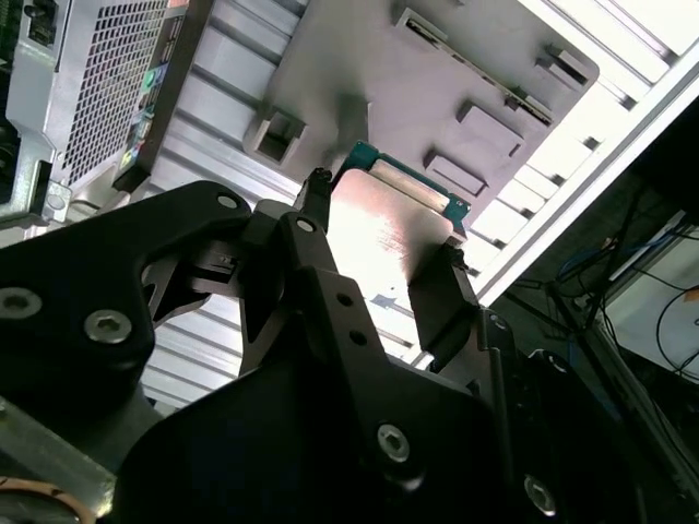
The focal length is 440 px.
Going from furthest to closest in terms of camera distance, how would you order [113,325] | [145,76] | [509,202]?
[509,202] → [145,76] → [113,325]

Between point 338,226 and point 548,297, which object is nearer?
point 338,226

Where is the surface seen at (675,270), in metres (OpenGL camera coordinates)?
(0.967, -0.030, -1.263)

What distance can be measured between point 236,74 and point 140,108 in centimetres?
7.9

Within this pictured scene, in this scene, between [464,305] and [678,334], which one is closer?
[464,305]

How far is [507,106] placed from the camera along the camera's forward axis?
1.138 ft

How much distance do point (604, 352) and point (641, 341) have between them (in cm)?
45.8

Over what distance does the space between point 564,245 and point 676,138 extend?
16.11 inches

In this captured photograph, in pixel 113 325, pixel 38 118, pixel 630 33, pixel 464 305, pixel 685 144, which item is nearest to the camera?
pixel 113 325

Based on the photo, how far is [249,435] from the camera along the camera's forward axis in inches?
2.45

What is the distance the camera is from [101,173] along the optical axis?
11.95 inches

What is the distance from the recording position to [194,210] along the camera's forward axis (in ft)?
0.32

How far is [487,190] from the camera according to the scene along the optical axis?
38.6 centimetres

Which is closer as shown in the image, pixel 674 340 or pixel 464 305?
pixel 464 305

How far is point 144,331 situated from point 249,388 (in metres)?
0.02

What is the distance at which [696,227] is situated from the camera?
1.17 metres

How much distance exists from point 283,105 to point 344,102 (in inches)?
1.97

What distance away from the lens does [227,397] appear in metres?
0.07

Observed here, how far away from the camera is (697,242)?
3.961 feet

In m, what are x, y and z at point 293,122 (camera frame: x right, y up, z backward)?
(-0.044, 0.111, -0.352)

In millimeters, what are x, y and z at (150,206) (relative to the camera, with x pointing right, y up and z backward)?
(-41, 11, -91)

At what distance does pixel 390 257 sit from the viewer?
0.494 ft
